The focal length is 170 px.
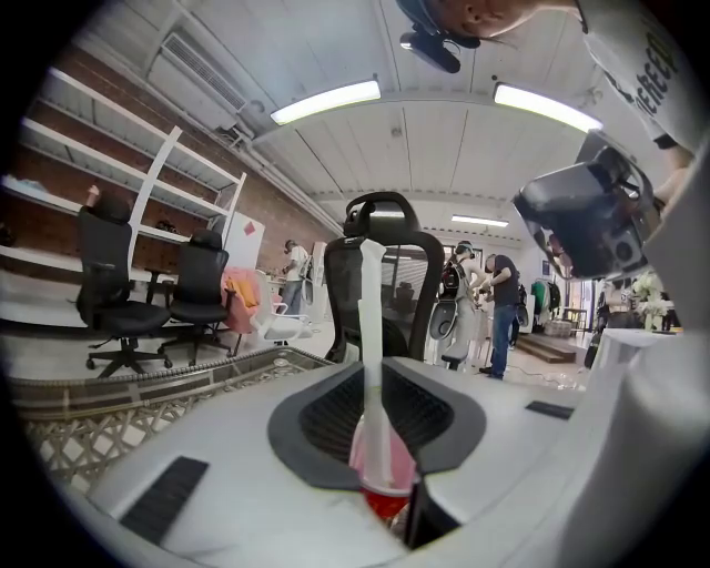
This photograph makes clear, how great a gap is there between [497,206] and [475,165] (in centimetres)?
95.7

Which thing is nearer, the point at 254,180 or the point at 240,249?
the point at 240,249

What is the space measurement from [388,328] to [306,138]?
7.840ft

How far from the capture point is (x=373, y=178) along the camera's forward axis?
2.36 meters

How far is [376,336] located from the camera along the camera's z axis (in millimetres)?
107

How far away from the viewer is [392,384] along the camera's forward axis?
92 mm

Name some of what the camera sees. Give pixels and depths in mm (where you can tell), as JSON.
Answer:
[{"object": "pink cup", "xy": [389, 472]}, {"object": "straw", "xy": [371, 322], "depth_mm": 110}]

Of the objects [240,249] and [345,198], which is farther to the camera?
[345,198]

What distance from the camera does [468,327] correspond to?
1529 millimetres

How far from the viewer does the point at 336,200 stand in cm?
286.9

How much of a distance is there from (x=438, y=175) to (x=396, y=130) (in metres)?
0.95

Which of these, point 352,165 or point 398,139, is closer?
point 398,139

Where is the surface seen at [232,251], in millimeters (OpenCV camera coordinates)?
(-1426, -329, 1506)

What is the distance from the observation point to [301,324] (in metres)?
1.30

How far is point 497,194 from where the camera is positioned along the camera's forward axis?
207.1cm

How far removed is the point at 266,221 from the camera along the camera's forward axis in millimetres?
2287

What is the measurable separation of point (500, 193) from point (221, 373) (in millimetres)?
3396

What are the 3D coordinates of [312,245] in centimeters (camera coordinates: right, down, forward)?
(-111.7, -76.8, 341.0)
